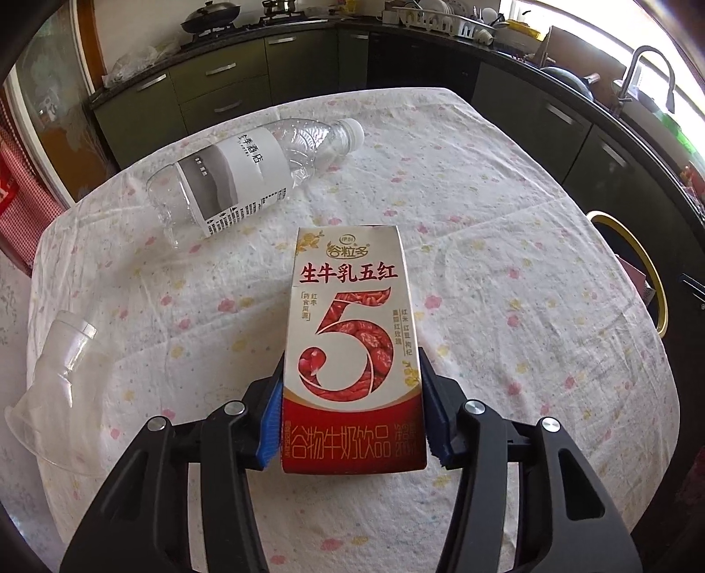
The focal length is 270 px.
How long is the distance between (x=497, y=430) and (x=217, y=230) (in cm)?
18.0

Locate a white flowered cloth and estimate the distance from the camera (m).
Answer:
(484, 264), 0.169 m

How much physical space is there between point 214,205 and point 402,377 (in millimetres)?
141

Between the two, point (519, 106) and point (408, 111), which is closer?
point (408, 111)

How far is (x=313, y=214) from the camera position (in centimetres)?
18.8

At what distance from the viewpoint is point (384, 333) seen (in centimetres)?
10.1

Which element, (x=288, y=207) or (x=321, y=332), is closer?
(x=321, y=332)

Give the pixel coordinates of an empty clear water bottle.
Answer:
(250,175)

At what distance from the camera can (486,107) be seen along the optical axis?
25.61 inches

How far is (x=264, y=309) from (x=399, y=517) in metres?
0.133

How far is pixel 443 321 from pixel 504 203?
0.451ft

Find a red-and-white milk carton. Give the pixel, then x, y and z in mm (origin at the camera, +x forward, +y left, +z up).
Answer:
[353,335], at (101, -1, -16)

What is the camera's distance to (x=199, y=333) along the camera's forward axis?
0.141 metres

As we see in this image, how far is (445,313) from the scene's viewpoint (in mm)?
150

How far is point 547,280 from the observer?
0.538 ft

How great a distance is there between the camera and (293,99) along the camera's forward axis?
46.33 inches

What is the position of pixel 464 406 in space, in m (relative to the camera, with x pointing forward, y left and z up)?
(0.074, -0.035, -0.036)

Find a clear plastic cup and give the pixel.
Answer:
[57,374]

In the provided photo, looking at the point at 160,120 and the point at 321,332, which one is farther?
the point at 160,120

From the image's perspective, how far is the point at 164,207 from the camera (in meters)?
0.137

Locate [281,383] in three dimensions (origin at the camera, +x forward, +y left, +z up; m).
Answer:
(0.093, 0.025, -0.034)
